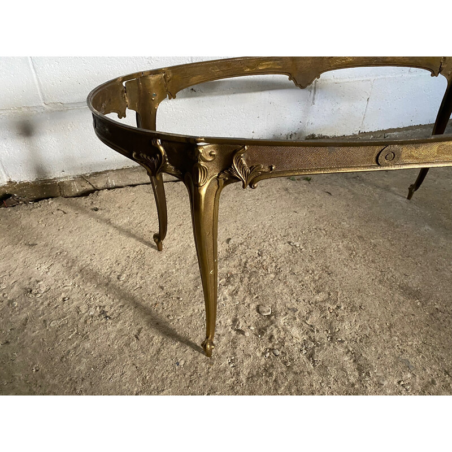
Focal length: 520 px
Report the depth value at the tapered leg at pixel <205, 247>.
In this image, the depth of the tapered leg at pixel <205, 247> is roughly 36.3 inches.
Which object, the spot at pixel <148, 309> or the acanthus leaf ornament at pixel <244, 169>, has more distance to the camera?
Of the spot at pixel <148, 309> and the acanthus leaf ornament at pixel <244, 169>, the camera is farther from the spot at pixel <148, 309>.
Estimate the real-world distance between the acanthus leaf ornament at pixel <244, 169> and the tapered leg at pixel <205, 247>.
Going straight from the acanthus leaf ornament at pixel <244, 169> to the tapered leg at pixel <205, 247> covers 6.2 inches.
